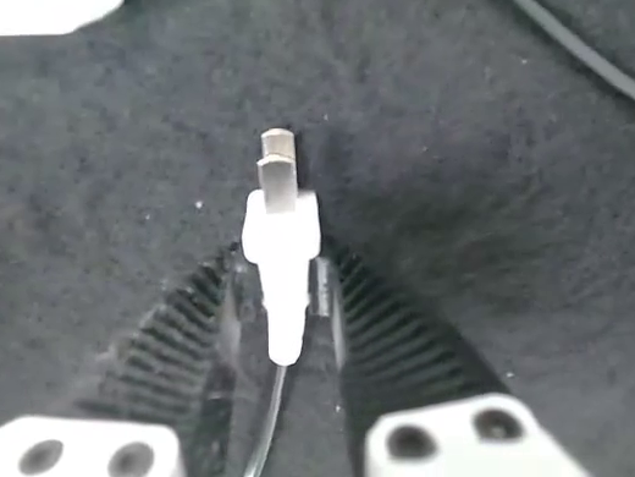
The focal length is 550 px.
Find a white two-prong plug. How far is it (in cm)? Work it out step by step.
Position in the image: (281, 220)
Endpoints: (242, 247), (319, 247)
Span in pixels = 319 - 242 = 77 px
Actual span ≈ 1.6 cm
Depth = focal length × actual span / span in pixels = 550 × 1.6 / 77 = 11.4 cm
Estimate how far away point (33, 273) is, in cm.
13.3
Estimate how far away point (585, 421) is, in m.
0.146
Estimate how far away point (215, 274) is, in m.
0.112
